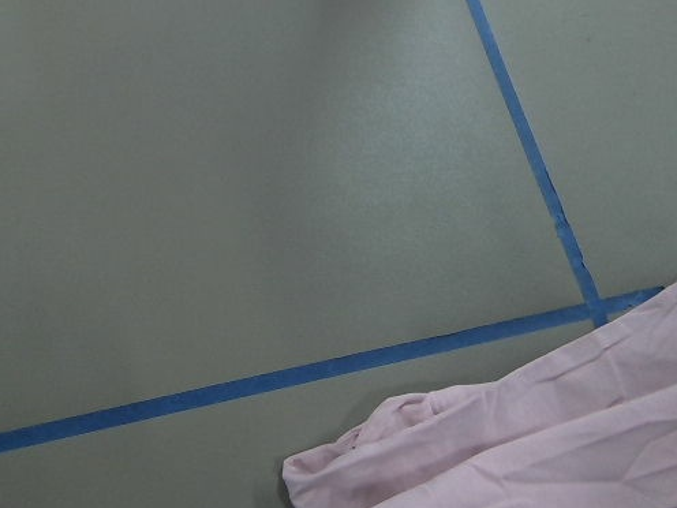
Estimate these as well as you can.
The surface at x=120, y=488 from the surface at x=406, y=312, distance? A rough figure will do.
19 cm
The surface at x=426, y=294 from the surface at x=187, y=247, distance? A rough figure will do.
15 cm
The surface at x=223, y=279 from the surface at x=597, y=492, distance? A rough figure will do.
25 cm
Need depth of the surface at x=187, y=247 from the camera. A rough figure will do.
39 cm
How far from the camera would you say the surface at x=223, y=279 is? A rough figure will do.
39 cm
Say the depth of the surface at x=597, y=492. A rough figure will do.
37 cm
